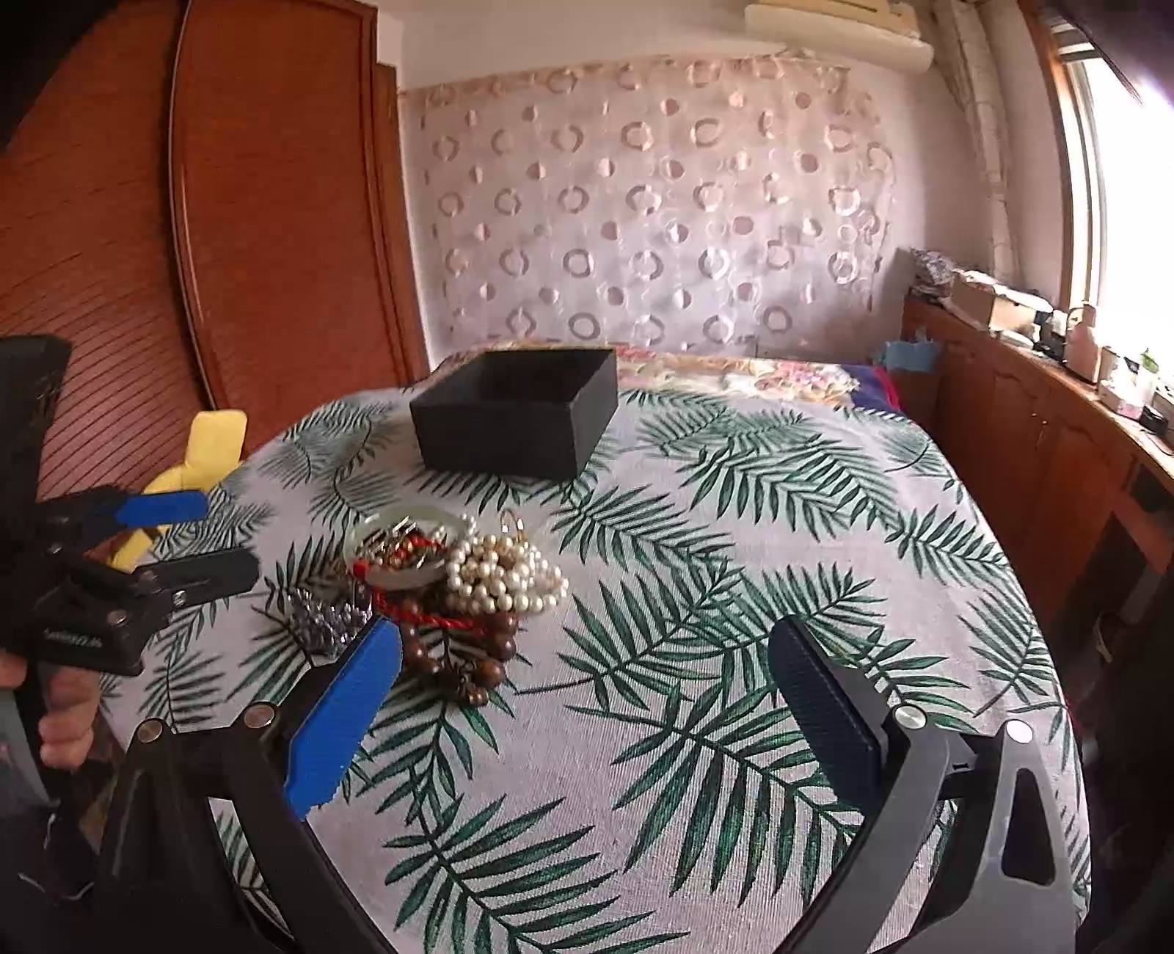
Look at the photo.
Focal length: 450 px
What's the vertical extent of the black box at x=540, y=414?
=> It stands 0.056 m high.
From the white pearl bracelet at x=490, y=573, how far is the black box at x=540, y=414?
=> It's about 0.116 m.
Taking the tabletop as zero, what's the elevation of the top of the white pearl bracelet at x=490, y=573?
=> It reaches 0.023 m.
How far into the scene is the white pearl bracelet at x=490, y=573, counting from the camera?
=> It's roughly 0.209 m from the lens.
